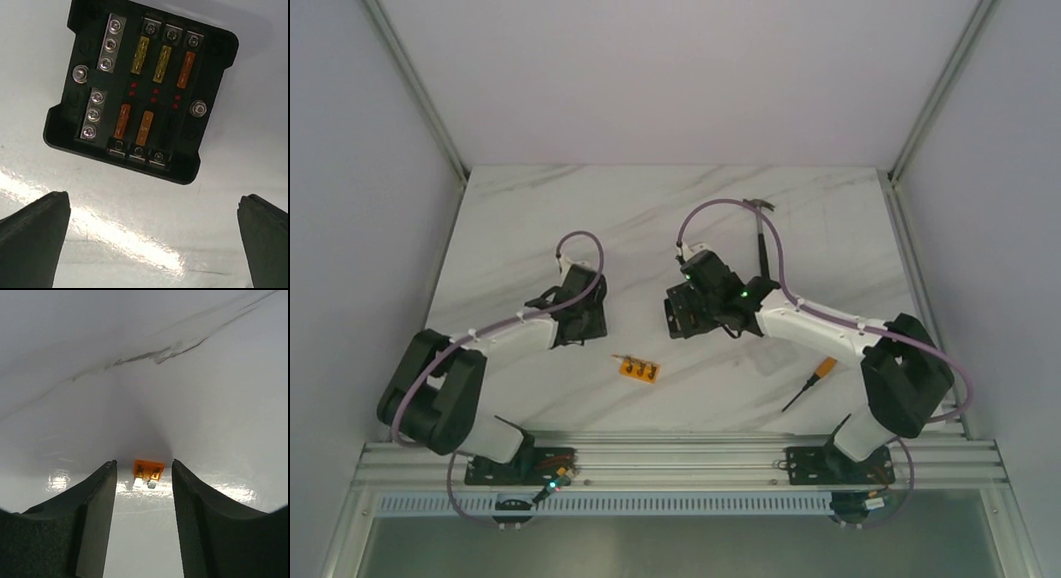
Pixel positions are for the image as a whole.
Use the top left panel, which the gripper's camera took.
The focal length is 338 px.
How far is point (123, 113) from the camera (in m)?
0.18
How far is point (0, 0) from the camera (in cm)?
20.1
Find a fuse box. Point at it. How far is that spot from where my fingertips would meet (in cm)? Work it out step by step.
Where the fingertips would meet: pixel (147, 200), depth ≈ 14.9 cm
Fuse box: pixel (141, 85), depth ≈ 18.4 cm
Ahead = object depth - fingertip depth = 18.4 - 14.9 = 3.5 cm
Right of the fingertips ≈ -0.5 cm
Down from the fingertips ≈ -5.9 cm
Straight-line distance = sqrt(ahead^2 + right^2 + down^2) = sqrt(3.5^2 + (-0.5)^2 + (-5.9)^2) = 6.9 cm
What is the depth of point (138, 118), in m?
0.19
